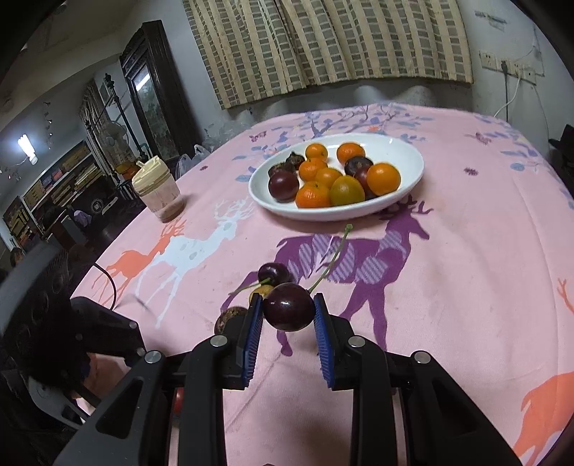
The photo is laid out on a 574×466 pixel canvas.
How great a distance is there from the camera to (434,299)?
5.73 inches

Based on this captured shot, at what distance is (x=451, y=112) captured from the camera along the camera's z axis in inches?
16.48

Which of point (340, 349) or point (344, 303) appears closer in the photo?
point (340, 349)

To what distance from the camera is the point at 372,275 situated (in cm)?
18.4

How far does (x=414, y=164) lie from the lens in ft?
0.820

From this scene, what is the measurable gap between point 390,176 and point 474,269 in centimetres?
12.1

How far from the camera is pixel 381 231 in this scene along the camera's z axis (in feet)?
0.710

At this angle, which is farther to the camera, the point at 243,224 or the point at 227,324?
the point at 243,224

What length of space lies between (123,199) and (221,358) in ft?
13.127

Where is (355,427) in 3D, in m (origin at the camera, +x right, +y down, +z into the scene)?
(0.019, 0.051, 0.044)

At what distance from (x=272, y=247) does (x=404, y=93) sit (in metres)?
1.036

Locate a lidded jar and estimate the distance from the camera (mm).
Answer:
(158, 194), 360 mm

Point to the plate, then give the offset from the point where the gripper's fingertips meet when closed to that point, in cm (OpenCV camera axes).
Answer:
(409,161), offset (17.0, -15.4, 13.5)

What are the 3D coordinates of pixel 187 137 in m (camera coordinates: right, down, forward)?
(-0.781, -0.834, 1.446)

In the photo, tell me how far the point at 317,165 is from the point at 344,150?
0.055 m

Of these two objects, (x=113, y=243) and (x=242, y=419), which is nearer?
(x=242, y=419)

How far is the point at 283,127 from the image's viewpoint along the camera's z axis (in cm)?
60.6

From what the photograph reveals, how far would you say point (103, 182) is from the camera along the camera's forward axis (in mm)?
2873

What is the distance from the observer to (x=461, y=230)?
0.178m

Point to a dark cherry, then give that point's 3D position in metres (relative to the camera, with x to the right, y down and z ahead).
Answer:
[289, 311], at (0.001, 0.036, 0.115)
